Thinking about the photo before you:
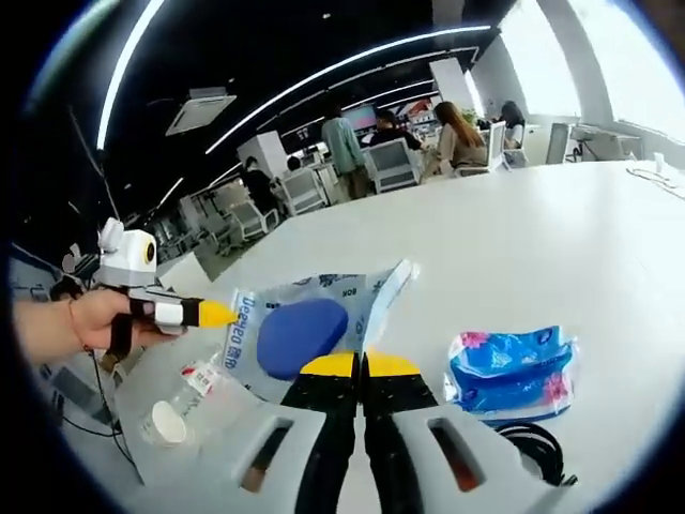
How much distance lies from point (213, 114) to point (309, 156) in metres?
1.903

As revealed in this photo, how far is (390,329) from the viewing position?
29.7cm

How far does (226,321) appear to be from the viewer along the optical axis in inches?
7.99

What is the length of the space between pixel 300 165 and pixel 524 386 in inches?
132.55

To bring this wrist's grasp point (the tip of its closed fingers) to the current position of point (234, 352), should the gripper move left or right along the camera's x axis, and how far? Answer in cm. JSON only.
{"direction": "left", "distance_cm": 14.3}

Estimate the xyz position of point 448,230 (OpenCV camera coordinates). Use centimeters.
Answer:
(20.9, -4.0, 47.8)

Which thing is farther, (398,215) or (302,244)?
(302,244)

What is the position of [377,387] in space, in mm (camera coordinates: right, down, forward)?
(8, 51, 72)

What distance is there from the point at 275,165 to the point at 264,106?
1552 millimetres

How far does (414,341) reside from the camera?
0.865 ft

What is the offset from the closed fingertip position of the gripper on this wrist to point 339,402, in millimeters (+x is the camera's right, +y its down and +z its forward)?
(-17, -4, -64)

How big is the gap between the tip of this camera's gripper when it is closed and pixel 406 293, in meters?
0.234

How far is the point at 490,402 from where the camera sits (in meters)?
0.146

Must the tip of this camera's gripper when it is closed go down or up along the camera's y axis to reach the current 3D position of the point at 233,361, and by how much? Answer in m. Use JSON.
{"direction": "down", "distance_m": 0.067}

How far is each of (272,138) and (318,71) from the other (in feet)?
7.514

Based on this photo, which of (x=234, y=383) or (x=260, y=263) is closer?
(x=234, y=383)

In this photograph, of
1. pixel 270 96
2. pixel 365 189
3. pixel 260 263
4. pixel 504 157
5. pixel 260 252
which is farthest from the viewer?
pixel 270 96

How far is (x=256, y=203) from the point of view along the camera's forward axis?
3.185 metres

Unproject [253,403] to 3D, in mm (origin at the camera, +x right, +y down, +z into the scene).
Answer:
(-143, 215, 236)

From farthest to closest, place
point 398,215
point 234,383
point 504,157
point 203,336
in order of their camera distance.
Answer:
point 504,157
point 398,215
point 203,336
point 234,383

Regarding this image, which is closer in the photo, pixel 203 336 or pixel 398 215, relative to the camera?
pixel 203 336

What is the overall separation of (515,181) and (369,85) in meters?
5.644

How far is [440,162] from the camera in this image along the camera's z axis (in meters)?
1.750

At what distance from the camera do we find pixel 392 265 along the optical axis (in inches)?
17.26

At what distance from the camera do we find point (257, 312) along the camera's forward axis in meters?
0.234

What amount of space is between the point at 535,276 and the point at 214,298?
0.798 m

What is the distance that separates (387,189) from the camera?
2482mm
